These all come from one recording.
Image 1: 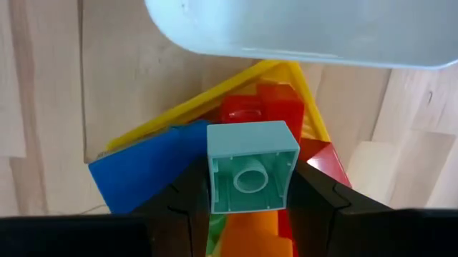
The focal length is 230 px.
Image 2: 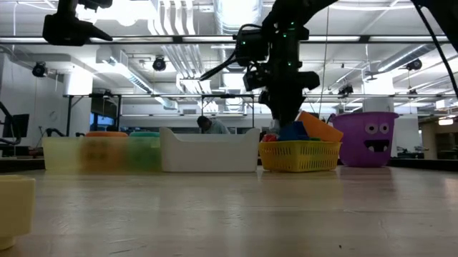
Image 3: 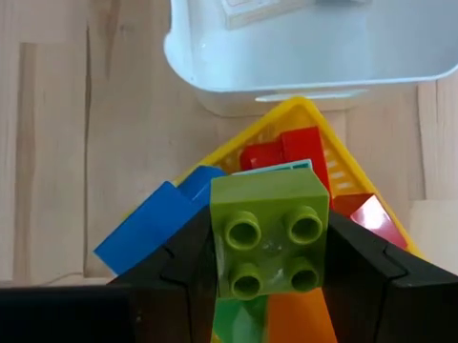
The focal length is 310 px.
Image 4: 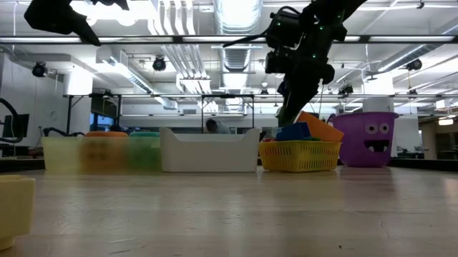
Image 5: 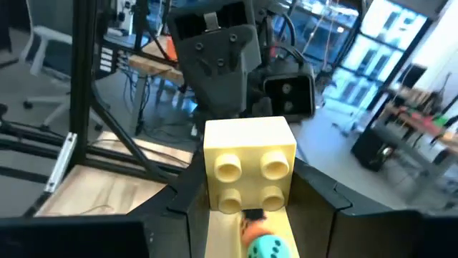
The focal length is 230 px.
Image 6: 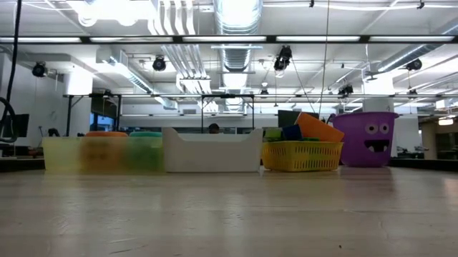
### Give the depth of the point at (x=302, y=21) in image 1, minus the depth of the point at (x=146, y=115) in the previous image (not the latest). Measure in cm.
-222.7

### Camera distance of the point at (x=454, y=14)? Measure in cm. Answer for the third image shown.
13.9

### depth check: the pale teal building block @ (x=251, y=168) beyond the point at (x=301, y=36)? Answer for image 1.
no

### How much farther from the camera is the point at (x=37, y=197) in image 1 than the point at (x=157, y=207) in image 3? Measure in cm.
7.3

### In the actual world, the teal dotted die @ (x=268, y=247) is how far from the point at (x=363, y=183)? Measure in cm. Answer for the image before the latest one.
291.7

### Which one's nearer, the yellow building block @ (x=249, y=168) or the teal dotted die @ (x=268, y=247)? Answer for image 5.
yellow building block

